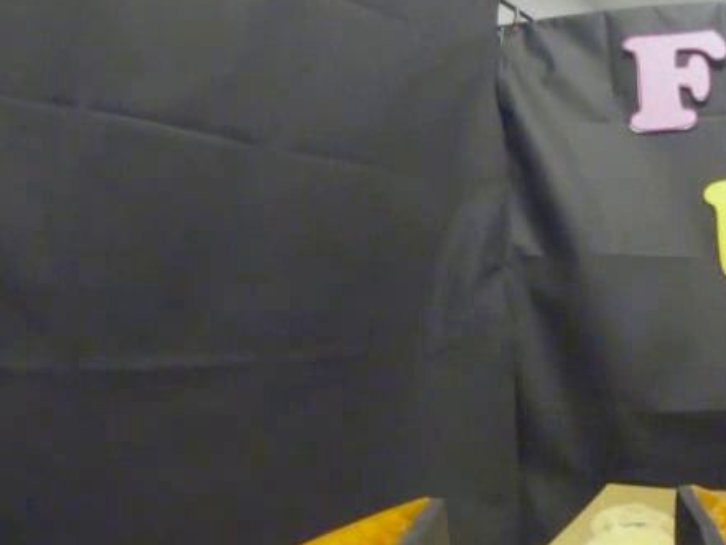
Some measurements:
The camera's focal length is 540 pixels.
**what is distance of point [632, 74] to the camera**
~120.2 cm

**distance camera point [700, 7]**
~112.0 cm

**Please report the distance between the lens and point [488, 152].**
~130.5 cm

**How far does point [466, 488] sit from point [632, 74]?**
~128.5 cm

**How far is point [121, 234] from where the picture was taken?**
~72.8 cm

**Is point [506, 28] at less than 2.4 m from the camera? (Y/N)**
Y

